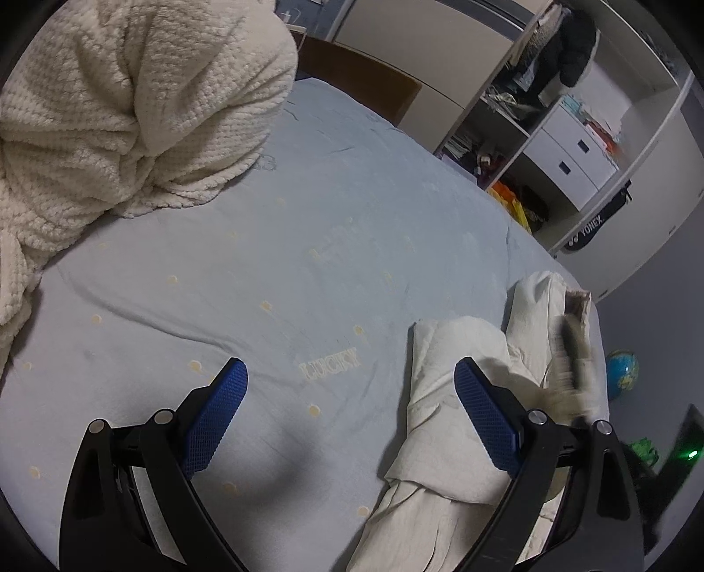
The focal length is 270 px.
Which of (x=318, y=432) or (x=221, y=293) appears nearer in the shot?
(x=318, y=432)

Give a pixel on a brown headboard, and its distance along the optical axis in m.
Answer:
(357, 84), 0.871 m

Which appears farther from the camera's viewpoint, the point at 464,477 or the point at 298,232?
the point at 298,232

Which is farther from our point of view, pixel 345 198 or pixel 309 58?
pixel 309 58

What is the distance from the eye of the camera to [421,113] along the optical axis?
1.244 m

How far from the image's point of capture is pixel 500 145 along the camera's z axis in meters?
1.442

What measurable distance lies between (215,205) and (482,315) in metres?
0.488

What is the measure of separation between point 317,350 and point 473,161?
177.9cm

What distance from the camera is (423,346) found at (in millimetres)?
328

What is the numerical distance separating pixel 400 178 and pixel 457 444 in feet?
1.929

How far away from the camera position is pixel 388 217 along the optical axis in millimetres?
508

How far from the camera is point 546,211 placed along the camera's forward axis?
156.3 centimetres

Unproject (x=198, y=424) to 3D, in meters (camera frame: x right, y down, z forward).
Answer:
(-0.048, 0.043, 0.067)

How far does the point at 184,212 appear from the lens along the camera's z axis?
0.329 metres

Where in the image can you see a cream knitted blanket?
(115,115)

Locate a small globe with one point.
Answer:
(621, 374)

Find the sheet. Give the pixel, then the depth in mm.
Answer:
(308, 247), 384 mm

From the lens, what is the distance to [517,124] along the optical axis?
43.43 inches

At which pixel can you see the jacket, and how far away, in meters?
[445, 396], 0.272 meters

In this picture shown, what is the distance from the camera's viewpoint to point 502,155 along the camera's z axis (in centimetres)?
141.8

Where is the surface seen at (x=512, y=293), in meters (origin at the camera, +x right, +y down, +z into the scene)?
(0.371, 0.014, 0.545)

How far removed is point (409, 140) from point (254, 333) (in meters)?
0.868
